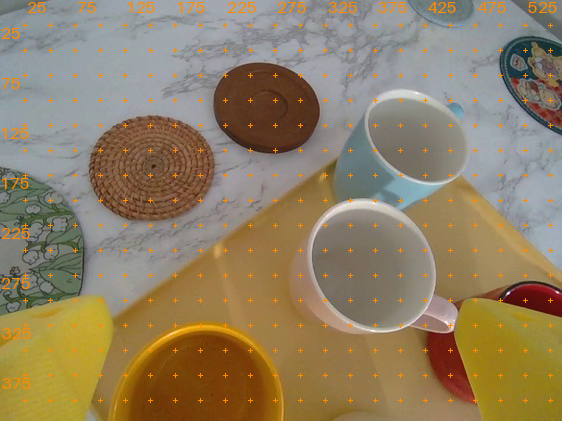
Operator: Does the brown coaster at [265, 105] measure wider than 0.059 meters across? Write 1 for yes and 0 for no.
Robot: 1
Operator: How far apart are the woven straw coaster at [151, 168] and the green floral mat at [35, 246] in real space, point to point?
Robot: 0.109 meters.
